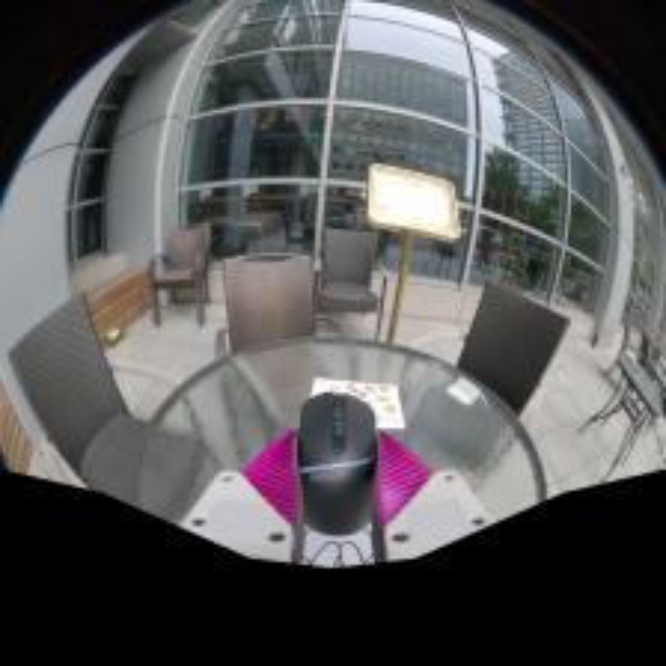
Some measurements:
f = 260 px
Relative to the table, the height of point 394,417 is 0.0 in.
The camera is 17.0 in above the table.
